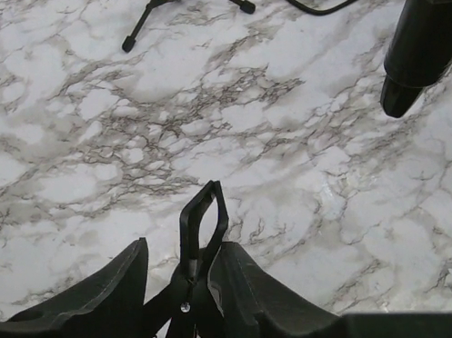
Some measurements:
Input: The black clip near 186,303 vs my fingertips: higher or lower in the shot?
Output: lower
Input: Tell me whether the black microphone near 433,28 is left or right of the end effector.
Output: right
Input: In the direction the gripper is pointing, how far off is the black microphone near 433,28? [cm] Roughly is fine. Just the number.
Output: 8
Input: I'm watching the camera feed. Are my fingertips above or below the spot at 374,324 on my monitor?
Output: above
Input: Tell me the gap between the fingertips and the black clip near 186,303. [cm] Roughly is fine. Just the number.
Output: 2
